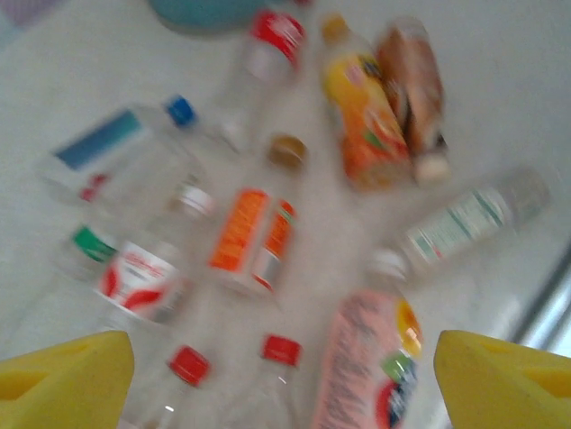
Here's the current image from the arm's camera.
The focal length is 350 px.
the pink bottle at column 362, row 359 depth estimate: 246 mm.
distance camera to point column 229, row 392: 302 mm.
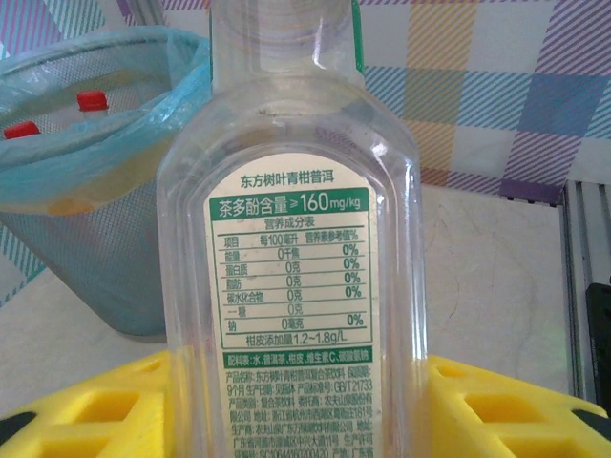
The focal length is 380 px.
point column 93, row 89 depth estimate: 459 mm.
distance camera to point column 493, row 425: 59 mm.
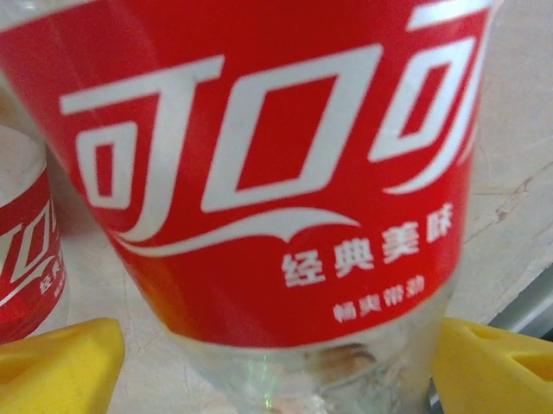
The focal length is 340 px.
point column 47, row 326 depth estimate: 106 mm.
distance camera to point column 489, row 228: 100 mm.
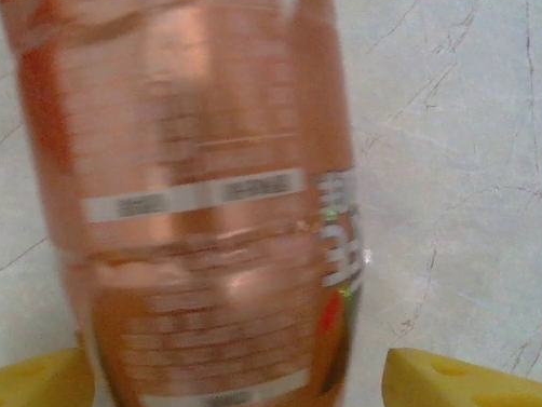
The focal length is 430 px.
point column 268, row 398 depth estimate: 66 mm.
distance camera to point column 534, row 158: 147 mm.
